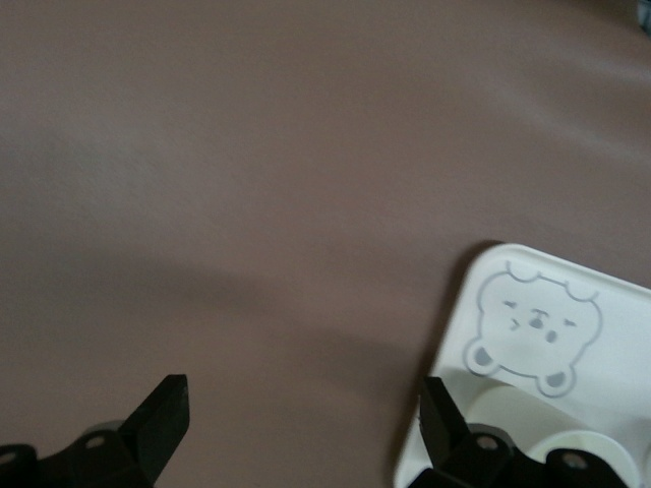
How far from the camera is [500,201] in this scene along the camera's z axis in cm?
29.2

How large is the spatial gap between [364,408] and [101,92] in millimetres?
293

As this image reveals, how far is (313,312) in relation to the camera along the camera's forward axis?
11.34 inches

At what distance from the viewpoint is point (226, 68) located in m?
0.271

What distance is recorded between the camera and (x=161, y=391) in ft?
0.438

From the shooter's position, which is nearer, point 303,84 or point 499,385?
point 303,84

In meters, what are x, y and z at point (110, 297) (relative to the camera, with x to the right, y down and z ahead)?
(-0.154, 0.035, 0.277)

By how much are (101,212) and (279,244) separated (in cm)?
12.5

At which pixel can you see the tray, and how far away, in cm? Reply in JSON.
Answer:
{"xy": [610, 325], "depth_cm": 30.3}

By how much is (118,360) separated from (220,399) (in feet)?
0.255

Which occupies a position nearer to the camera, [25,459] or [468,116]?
[25,459]

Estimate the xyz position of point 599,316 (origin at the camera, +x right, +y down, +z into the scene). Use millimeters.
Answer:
(210, 53, 302)

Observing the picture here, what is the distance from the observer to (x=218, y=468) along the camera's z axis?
11.49 inches

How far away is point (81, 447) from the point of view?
10.2 cm

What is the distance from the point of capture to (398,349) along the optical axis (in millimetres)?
295

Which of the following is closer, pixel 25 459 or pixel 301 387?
pixel 25 459

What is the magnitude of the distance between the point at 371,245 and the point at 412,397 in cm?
12.0

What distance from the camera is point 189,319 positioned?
28.2cm
